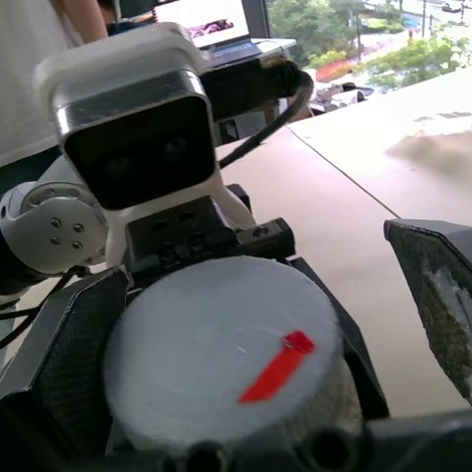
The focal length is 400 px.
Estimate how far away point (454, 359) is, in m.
0.073
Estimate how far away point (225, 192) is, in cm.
15.0
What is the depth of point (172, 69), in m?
0.103
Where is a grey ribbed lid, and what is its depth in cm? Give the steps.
Pixel: (197, 337)
Edges: (103, 368), (340, 336)
Size in the image = √((340 − 103)² + (368 − 336)²) = 239 px
Actual size ≈ 4.8 cm
Depth = focal length × actual size / size in the image = 400 × 4.8 / 239 = 8.0 cm
